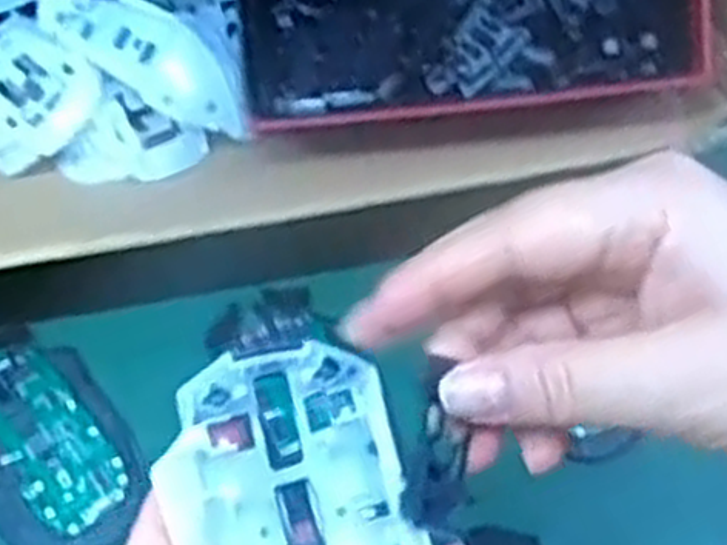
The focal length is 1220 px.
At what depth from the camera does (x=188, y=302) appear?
60.1 centimetres

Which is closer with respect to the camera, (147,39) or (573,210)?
(573,210)

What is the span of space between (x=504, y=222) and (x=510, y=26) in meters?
0.257

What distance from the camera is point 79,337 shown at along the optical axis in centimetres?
59.0

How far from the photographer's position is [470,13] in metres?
0.524

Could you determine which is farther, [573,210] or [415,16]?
[415,16]

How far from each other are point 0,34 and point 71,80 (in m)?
0.046

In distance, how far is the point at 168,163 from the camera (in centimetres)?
53.7

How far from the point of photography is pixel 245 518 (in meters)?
0.330

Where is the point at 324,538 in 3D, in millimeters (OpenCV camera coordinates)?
(-11, 74, 337)

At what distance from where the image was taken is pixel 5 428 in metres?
0.564

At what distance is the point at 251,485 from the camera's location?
0.331 metres

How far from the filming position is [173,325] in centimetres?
59.5

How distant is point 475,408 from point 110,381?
0.328 meters

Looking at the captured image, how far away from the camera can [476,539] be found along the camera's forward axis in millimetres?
551

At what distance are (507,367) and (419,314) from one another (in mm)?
24

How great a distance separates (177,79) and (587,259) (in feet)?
0.925

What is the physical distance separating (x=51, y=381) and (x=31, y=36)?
16.2cm

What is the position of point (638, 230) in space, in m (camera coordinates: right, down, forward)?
(0.061, -0.009, 0.277)

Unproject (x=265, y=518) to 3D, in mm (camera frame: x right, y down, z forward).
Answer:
(-27, 67, 332)
